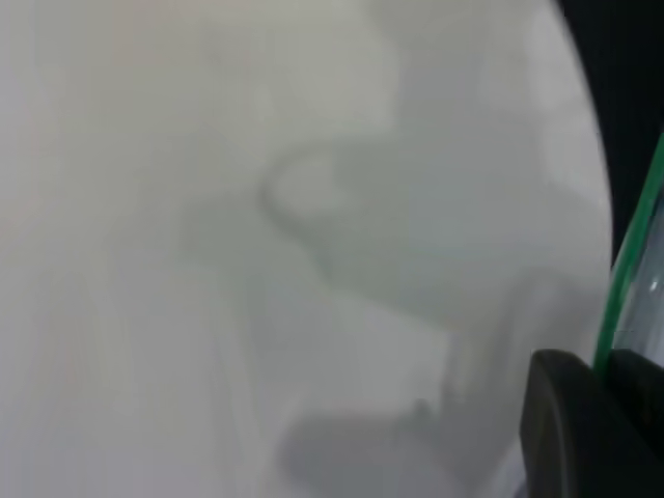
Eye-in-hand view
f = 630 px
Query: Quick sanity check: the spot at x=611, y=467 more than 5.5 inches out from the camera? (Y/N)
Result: N.
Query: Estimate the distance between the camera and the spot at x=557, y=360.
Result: Roughly 4.6 inches.
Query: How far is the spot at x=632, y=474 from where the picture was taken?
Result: Roughly 3.1 inches.
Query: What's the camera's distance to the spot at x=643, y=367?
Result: Roughly 4.3 inches.
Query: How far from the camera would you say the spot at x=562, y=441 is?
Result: Roughly 3.6 inches.
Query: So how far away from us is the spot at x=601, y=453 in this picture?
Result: Roughly 3.4 inches.
